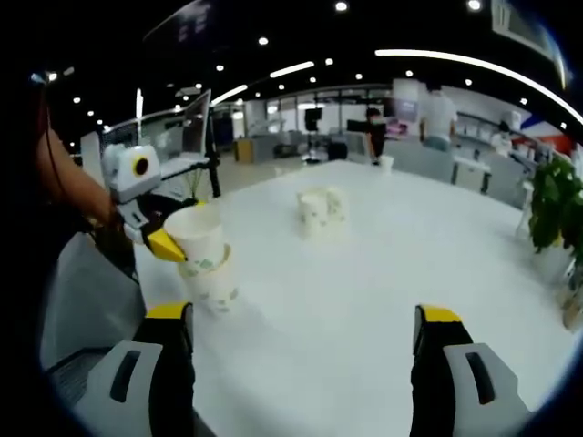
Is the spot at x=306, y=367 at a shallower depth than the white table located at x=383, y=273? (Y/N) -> Y
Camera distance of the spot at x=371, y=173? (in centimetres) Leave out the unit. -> 90.7
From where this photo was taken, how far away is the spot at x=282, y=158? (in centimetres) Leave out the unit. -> 524.2
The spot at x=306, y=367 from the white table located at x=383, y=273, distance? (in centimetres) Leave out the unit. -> 20.0
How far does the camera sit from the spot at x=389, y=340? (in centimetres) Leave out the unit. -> 18.9
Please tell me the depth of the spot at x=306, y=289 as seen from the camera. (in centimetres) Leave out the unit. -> 28.1
